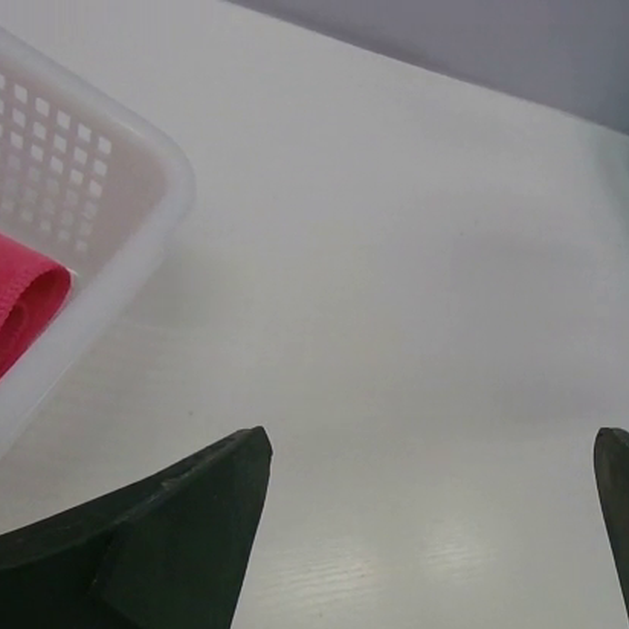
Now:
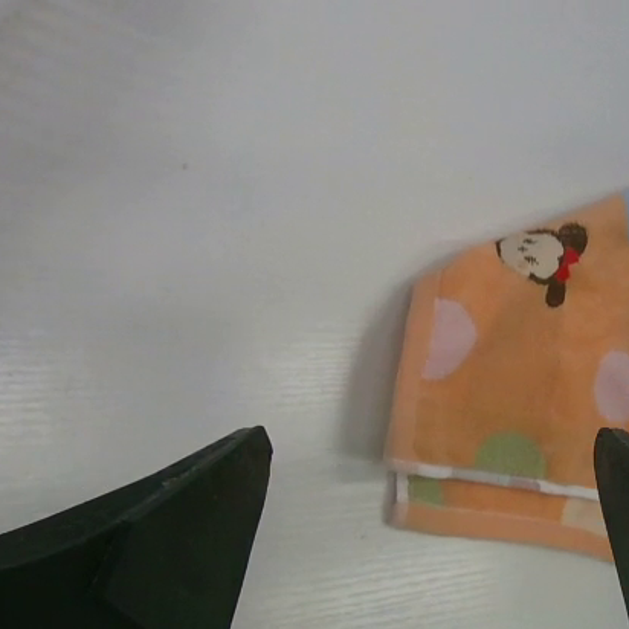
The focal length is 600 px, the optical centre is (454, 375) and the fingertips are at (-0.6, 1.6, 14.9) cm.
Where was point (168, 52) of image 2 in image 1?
[181, 336]
